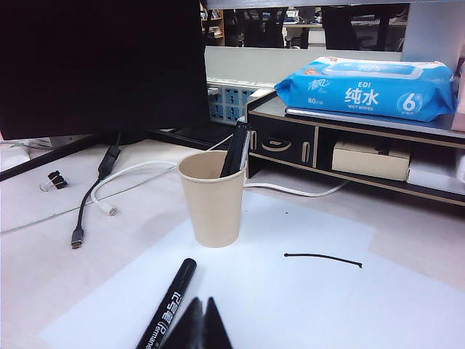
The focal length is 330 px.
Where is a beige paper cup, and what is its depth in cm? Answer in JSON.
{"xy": [213, 196], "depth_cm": 33.6}
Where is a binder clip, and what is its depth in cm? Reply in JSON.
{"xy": [57, 181], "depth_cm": 50.7}
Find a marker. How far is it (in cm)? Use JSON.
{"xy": [152, 337], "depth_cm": 25.9}
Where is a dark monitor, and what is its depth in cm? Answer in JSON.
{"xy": [94, 67], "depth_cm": 53.6}
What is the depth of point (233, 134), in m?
0.368
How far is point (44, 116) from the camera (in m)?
0.568
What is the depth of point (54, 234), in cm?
40.8
